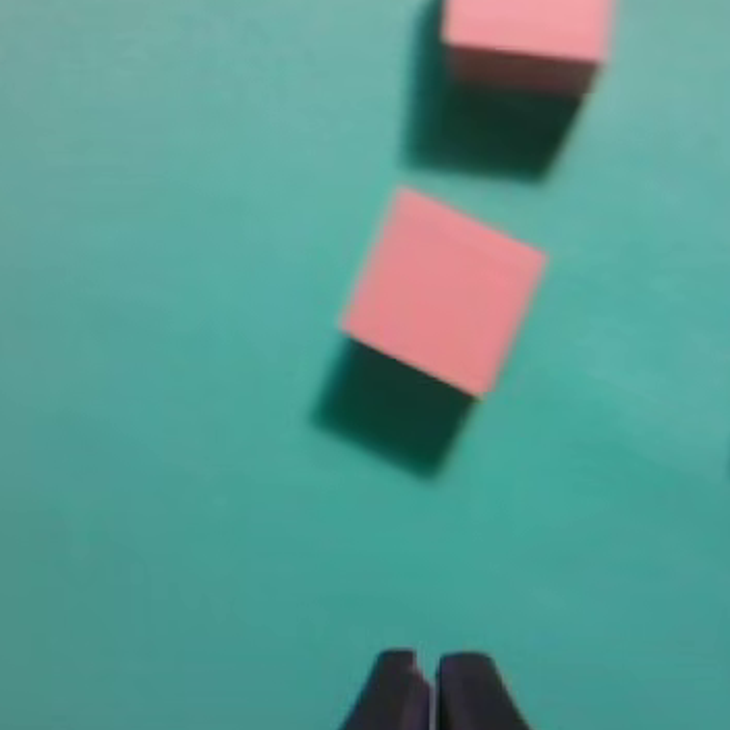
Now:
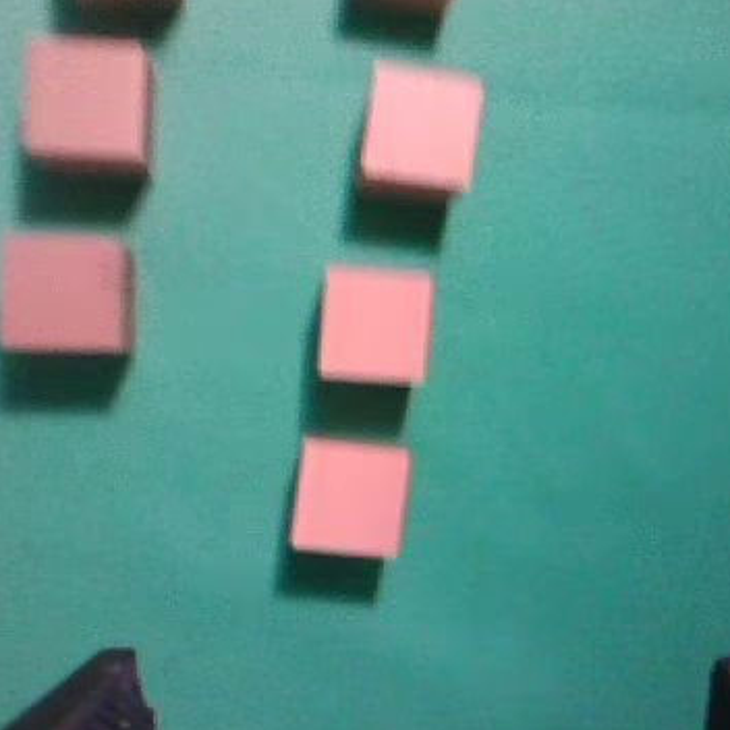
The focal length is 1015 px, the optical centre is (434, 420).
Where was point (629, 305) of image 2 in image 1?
out of view
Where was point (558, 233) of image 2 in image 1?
out of view
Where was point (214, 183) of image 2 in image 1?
out of view
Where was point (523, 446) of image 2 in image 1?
out of view
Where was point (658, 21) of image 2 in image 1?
out of view
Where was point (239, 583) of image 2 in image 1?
[694, 449]
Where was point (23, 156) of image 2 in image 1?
out of view
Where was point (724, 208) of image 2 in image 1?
out of view
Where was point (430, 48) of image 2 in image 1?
out of view
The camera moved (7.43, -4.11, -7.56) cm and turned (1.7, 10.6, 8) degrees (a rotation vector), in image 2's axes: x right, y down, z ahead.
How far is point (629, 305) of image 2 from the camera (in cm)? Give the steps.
Same point in image 1: out of view, so can't triangulate
Depth by eye ~ 32.3 cm
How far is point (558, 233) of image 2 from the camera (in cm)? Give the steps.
Same point in image 1: out of view, so can't triangulate
Depth by eye ~ 31.7 cm
